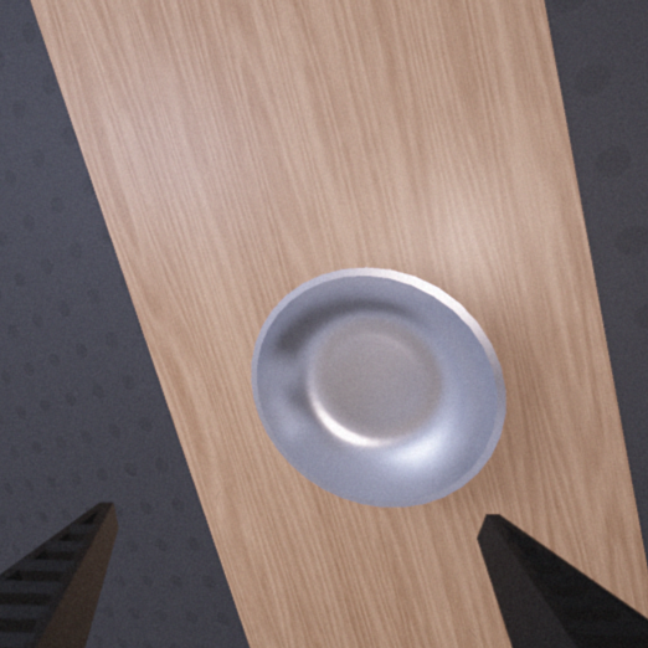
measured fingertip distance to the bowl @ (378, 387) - 0.097 m
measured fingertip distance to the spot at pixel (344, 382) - 0.098 m
